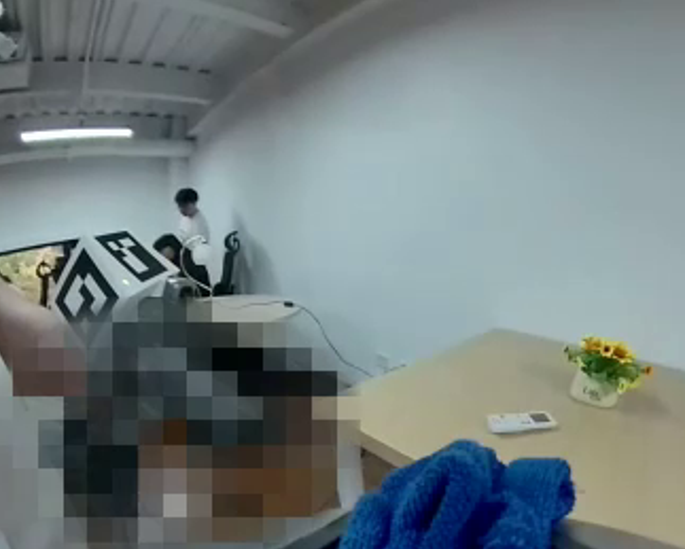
camera to the spot at pixel column 189, row 126 distance pls
Round it.
That's 458 centimetres.

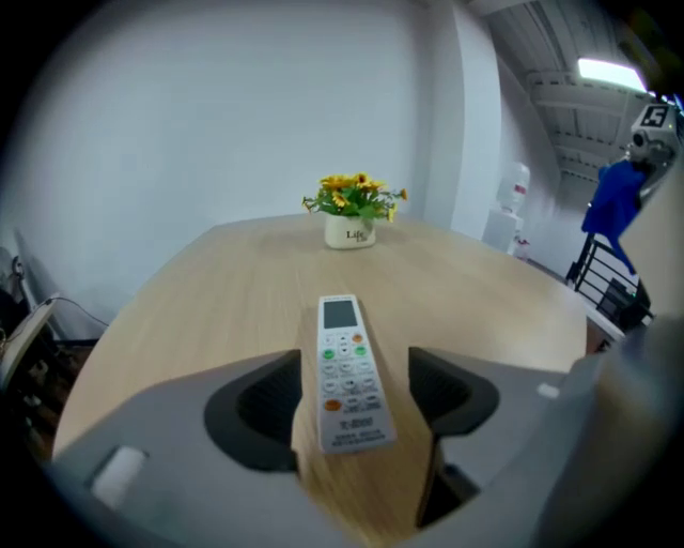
camera to the spot at pixel column 453, row 156 distance pls
Round it.
That's 67 centimetres.

